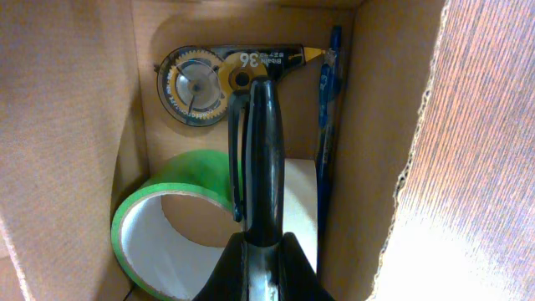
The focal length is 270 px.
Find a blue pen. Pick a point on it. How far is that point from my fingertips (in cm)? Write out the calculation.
Where the fingertips would meet: pixel (265, 247), depth ≈ 9.5 cm
Blue pen: pixel (329, 79), depth ≈ 15.8 cm
Forward = object depth - fingertip depth = 15.8 - 9.5 = 6.3 cm
Right of the fingertips ≈ 3.7 cm
Down from the fingertips ≈ -7.5 cm
Straight-line distance = sqrt(forward^2 + right^2 + down^2) = sqrt(6.3^2 + 3.7^2 + (-7.5)^2) = 10.5 cm
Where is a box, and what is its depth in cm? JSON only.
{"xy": [92, 134], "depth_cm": 14.3}
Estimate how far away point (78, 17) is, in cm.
12.6
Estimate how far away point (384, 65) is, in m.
0.098
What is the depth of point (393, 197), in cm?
7.9
